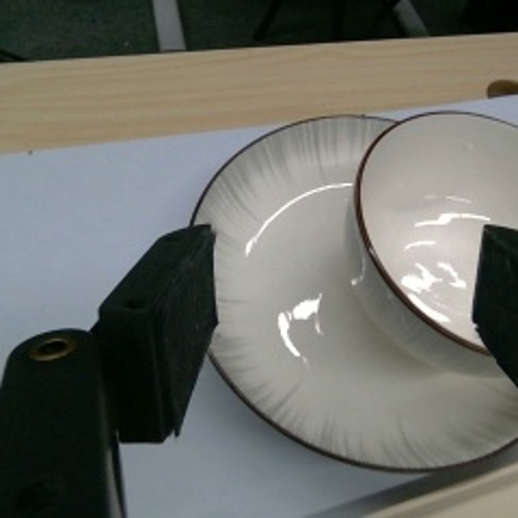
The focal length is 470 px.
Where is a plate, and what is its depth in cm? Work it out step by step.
Location: (393, 415)
Edges: (254, 143), (413, 470)
Apparent size = √((413 − 254)² + (470 − 143)²) = 364 px
Actual size ≈ 16.5 cm
Distance from the camera = focal length × actual size / apparent size = 470 × 16.5 / 364 = 21.3 cm
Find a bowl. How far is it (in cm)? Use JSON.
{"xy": [458, 173], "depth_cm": 22.3}
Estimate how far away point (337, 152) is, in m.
0.260
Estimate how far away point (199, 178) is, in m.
0.262
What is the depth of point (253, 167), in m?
0.238
